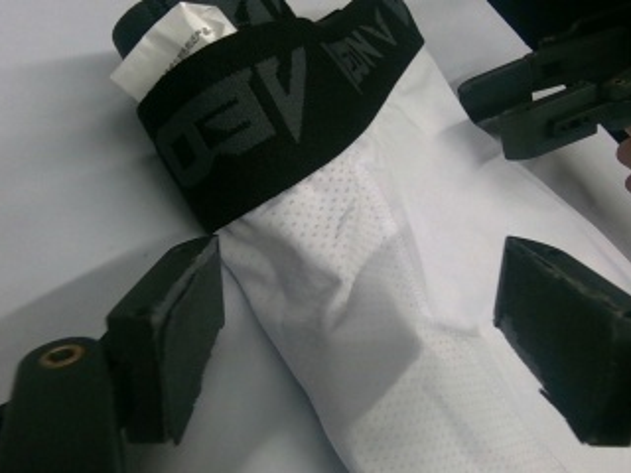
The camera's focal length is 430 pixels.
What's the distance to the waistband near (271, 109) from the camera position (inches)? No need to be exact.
About 4 in.

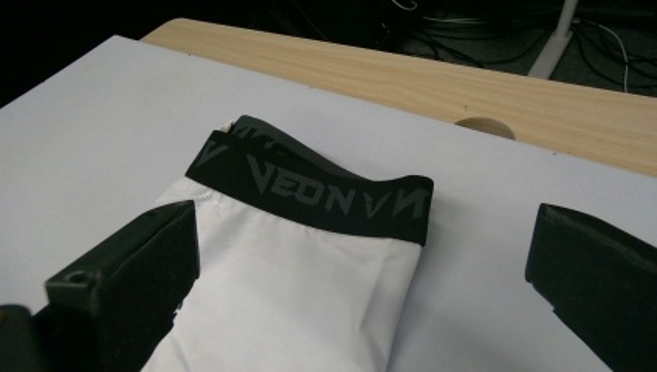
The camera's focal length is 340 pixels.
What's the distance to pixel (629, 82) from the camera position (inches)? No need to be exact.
About 42 in.

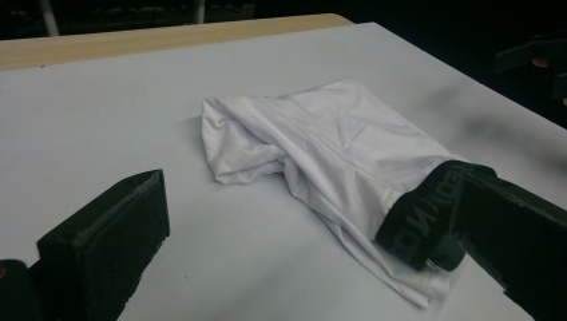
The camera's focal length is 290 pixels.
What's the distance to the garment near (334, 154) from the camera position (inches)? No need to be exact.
About 10 in.

